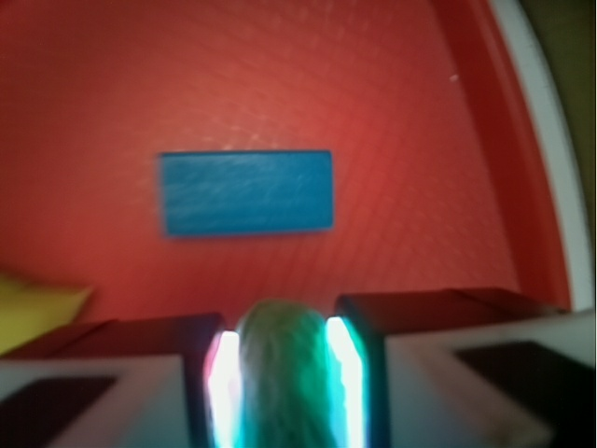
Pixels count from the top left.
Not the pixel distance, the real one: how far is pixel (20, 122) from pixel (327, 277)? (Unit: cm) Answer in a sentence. They're about 13.7 centimeters apart.
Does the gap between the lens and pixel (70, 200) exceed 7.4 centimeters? Yes
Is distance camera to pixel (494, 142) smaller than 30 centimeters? Yes
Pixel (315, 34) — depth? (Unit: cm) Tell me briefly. About 12.0 centimeters from the camera.
